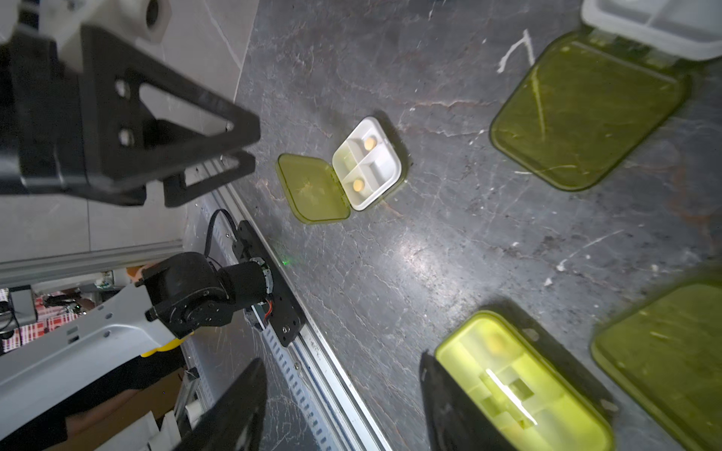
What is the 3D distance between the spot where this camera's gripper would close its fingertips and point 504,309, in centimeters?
15.9

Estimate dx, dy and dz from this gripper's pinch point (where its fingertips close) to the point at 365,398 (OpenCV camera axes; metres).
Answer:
(0.020, 0.139, 0.202)

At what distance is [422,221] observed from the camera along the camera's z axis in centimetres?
23.3

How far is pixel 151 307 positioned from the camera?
0.29 metres

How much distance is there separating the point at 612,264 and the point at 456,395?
158 millimetres

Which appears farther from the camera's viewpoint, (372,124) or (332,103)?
(332,103)

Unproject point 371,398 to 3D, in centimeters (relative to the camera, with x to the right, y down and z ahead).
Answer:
(2.7, 18.6, 29.2)

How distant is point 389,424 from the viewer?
0.28 m

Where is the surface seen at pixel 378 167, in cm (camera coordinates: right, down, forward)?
(2.8, -5.2, 24.0)

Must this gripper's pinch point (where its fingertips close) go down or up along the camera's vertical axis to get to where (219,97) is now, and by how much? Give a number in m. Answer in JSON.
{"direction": "up", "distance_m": 0.121}

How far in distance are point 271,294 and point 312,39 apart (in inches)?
12.90

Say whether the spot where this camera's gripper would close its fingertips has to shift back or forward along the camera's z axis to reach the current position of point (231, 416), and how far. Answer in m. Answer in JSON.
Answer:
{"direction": "back", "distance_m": 0.028}

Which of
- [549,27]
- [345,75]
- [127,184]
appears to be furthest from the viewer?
[345,75]

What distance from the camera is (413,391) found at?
10.03 inches

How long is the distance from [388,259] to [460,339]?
3.62 inches

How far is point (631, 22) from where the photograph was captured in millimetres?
129

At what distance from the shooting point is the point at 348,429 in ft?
1.05

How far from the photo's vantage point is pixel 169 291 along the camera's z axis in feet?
1.00

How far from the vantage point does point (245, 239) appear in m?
0.43

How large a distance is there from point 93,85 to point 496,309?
27.5 centimetres

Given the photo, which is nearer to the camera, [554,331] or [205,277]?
[554,331]

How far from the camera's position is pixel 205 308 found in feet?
1.04

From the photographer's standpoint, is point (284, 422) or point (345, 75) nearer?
point (345, 75)

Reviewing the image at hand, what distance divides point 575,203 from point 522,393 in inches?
4.99

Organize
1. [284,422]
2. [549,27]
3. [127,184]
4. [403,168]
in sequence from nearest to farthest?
[127,184], [549,27], [403,168], [284,422]

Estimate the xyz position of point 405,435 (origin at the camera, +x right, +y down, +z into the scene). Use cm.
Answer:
(6.1, 20.5, 26.6)

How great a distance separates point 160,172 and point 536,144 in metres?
0.23
